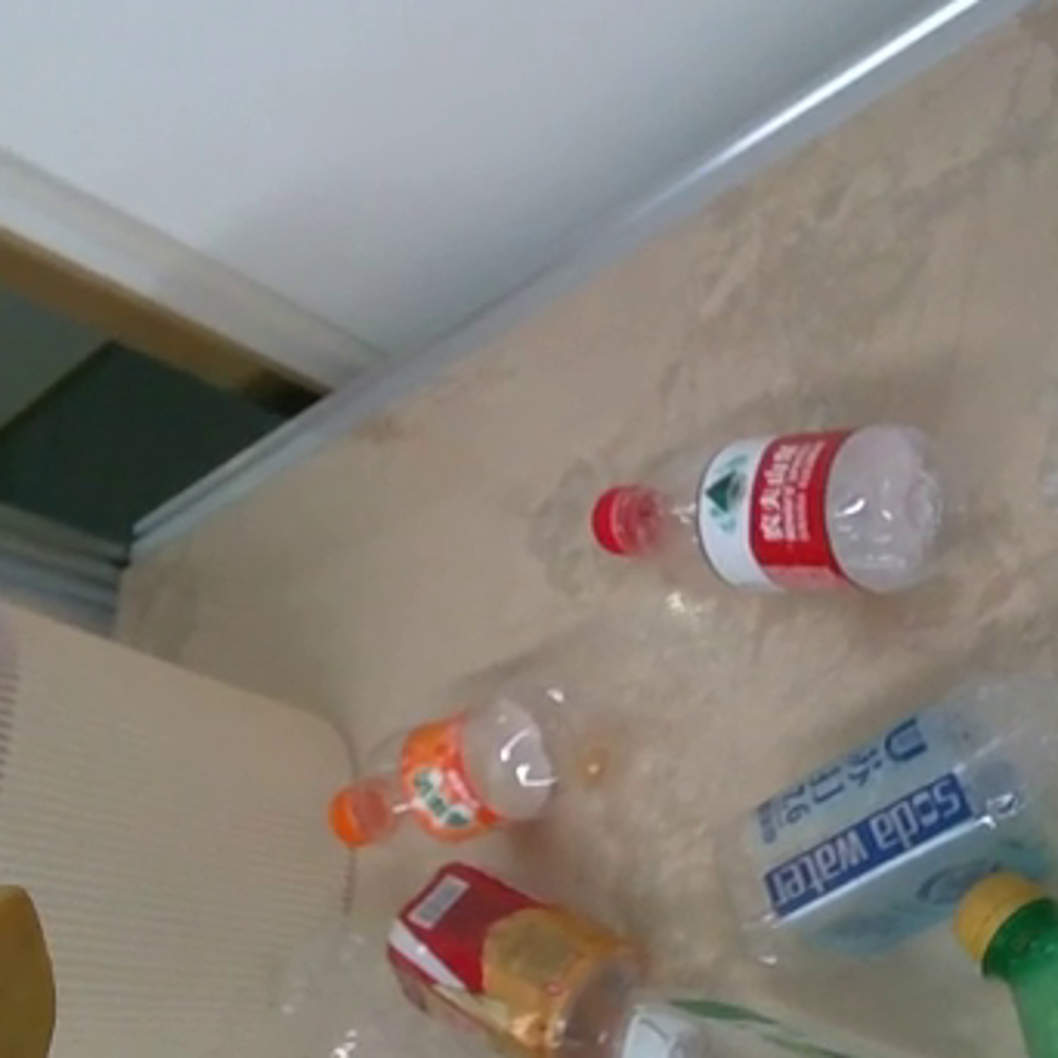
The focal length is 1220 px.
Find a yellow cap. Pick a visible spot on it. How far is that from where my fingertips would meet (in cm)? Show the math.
Where the fingertips would meet: pixel (601, 945), depth ≈ 9.4 cm
Yellow cap: pixel (994, 898), depth ≈ 37.7 cm
Forward = object depth - fingertip depth = 37.7 - 9.4 = 28.3 cm
Right of the fingertips ≈ 12.4 cm
Down from the fingertips ≈ 8.8 cm
Distance = √(forward² + right² + down²) = √(28.3² + 12.4² + 8.8²) = 32.1 cm
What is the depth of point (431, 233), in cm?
80.0
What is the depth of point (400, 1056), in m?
0.524
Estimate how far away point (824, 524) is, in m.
0.433
